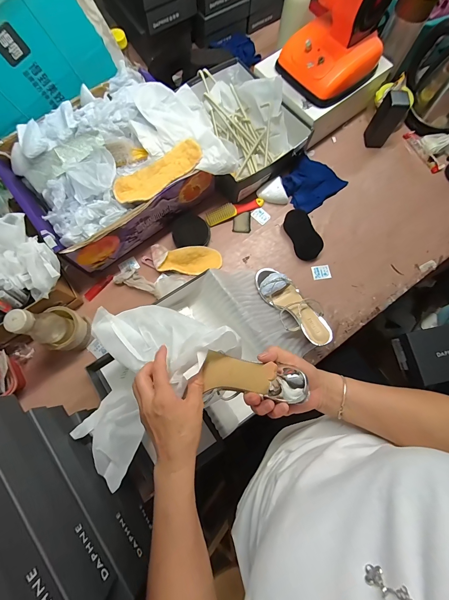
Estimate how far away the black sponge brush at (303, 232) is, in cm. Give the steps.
Opposite edges: (290, 210), (315, 259)
True size parallel to the image plane ≈ 13.9 cm
Size in the image = sqrt((315 - 290)^2 + (259 - 210)^2) = 55 px
Focal length ≈ 270 px
Distance = focal length * true size / size in the image = 270 * 13.9 / 55 = 68.2 cm
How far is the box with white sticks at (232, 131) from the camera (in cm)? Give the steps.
Opposite edges: (189, 81), (281, 173)
True size parallel to the image plane ≈ 34.0 cm
Size in the image = sqrt((281 - 189)^2 + (173 - 81)^2) = 130 px
Distance = focal length * true size / size in the image = 270 * 34.0 / 130 = 70.6 cm
